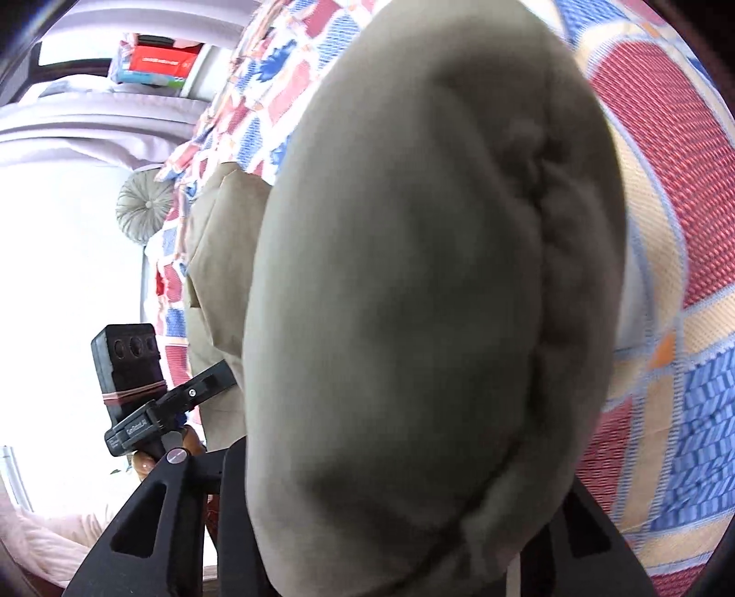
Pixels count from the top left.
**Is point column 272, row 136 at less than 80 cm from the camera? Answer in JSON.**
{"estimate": true}

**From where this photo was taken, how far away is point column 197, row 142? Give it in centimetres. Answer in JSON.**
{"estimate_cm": 72.0}

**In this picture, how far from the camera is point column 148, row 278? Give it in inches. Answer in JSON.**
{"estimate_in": 40.1}

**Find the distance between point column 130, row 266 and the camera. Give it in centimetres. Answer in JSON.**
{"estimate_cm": 95.8}

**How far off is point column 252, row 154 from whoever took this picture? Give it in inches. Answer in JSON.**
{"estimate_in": 18.8}

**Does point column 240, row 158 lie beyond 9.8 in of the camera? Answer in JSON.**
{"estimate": true}

